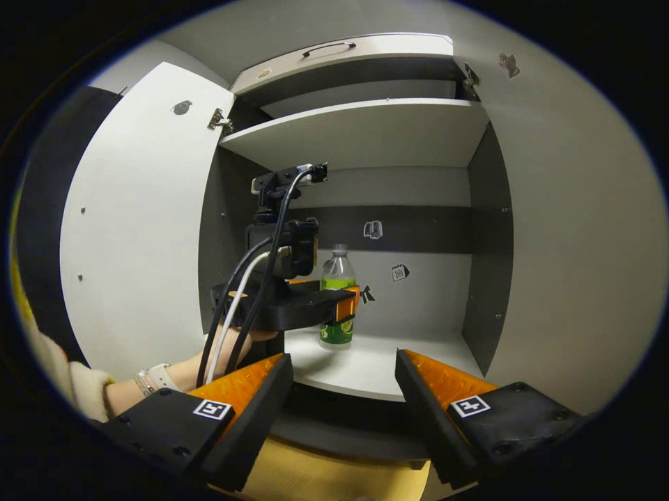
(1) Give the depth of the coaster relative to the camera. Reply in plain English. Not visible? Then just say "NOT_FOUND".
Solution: NOT_FOUND
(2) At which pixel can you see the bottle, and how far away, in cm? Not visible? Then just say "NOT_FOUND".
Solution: (338,268), 36.0 centimeters
